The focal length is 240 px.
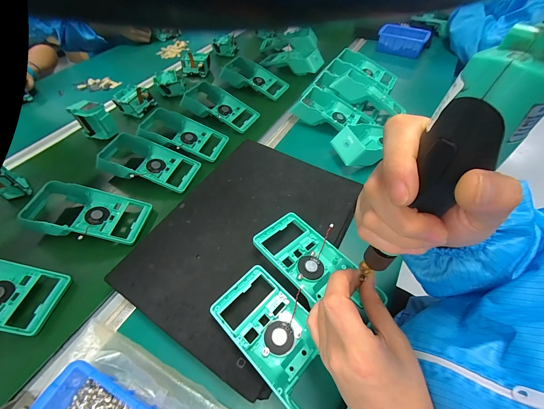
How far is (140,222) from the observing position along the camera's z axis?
1.354 feet

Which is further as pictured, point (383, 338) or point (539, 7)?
point (539, 7)

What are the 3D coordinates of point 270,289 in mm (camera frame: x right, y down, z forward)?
(-2, 106, 302)

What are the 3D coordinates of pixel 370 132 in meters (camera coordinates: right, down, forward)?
(0.206, -0.150, 0.509)

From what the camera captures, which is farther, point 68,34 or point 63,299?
point 68,34

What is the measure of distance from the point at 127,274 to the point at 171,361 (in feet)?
0.416

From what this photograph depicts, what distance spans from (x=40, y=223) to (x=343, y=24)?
1009 millimetres

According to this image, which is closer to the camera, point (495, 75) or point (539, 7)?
point (495, 75)

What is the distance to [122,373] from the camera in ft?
0.939

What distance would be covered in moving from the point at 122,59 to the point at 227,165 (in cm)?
73.4

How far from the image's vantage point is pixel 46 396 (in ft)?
0.768

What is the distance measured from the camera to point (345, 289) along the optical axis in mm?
190

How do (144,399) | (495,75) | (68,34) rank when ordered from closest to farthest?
(495,75), (144,399), (68,34)

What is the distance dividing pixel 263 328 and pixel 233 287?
59mm

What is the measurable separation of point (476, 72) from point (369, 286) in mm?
192

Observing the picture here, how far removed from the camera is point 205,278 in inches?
12.96

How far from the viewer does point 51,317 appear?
33.3 centimetres

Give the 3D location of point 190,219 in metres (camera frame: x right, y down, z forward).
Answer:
(-0.129, 0.023, 0.384)

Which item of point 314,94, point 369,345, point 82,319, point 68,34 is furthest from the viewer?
point 68,34

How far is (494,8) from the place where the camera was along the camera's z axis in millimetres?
753

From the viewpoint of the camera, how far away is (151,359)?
287 millimetres

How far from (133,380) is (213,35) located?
0.971m

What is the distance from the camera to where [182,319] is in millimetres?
297
